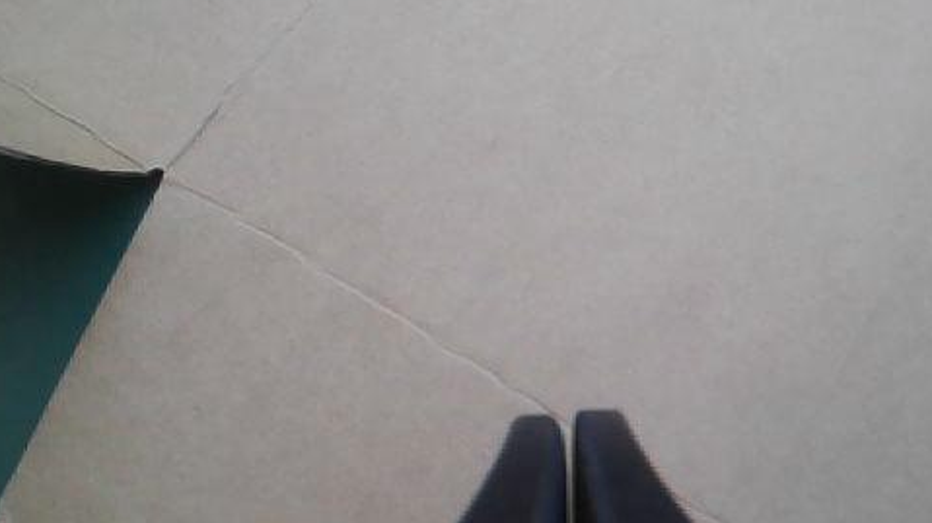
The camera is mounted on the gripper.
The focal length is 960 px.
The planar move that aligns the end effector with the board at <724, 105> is 5 cm to the right and 1 cm up.
